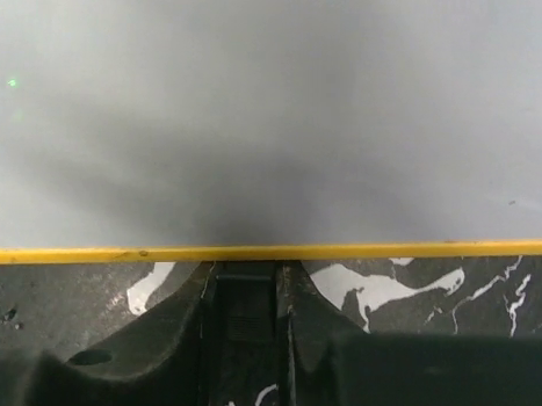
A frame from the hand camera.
Seen from the camera, pixel (168,104) lies at a depth of 6.0 inches.
Between pixel (370,263) and pixel (247,193), the distance is 1.7 inches.
In camera coordinates, pixel (370,263) has a depth of 6.1 inches.
Pixel (40,275) lies at roughly 6.0 inches from the camera.
From the look of it, pixel (247,193) is 6.2 inches from the camera.
The range from the camera to pixel (388,92) is 5.9 inches.
Taking depth into account, pixel (150,328) and pixel (40,275) are 3.1 inches apart.
